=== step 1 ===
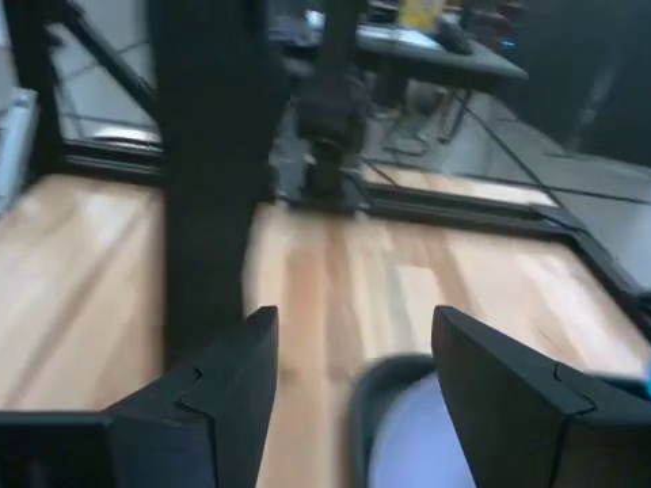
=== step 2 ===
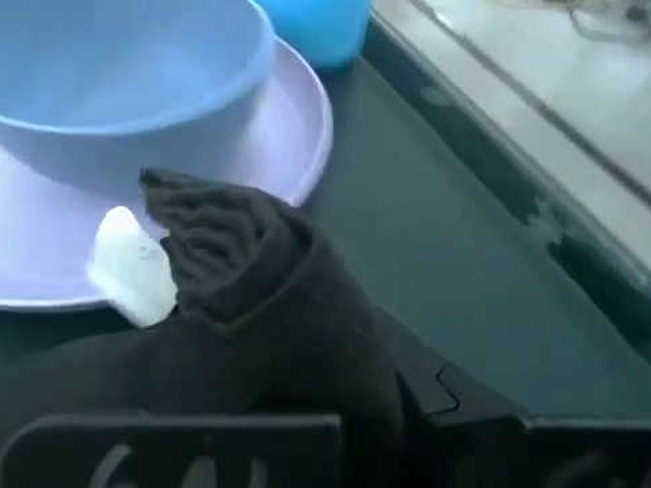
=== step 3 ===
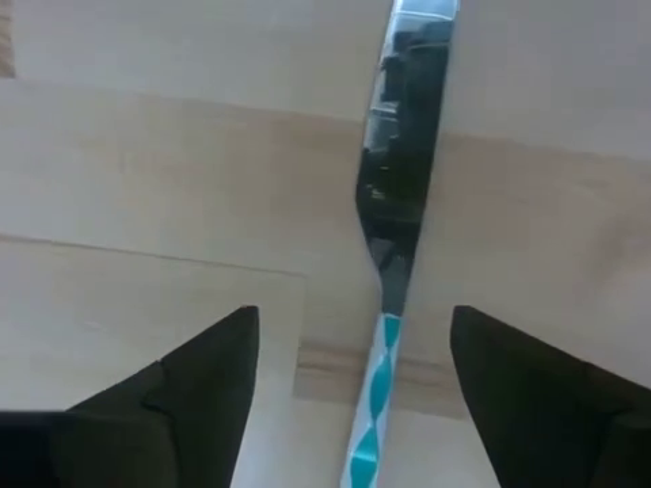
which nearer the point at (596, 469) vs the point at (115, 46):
The point at (596, 469).
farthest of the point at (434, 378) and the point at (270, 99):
The point at (434, 378).
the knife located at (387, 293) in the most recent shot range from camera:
0.13 metres.
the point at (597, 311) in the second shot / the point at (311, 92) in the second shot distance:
0.20 metres.
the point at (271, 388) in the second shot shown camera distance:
0.07 metres.
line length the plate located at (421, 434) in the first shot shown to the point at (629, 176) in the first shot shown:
4.31 metres.
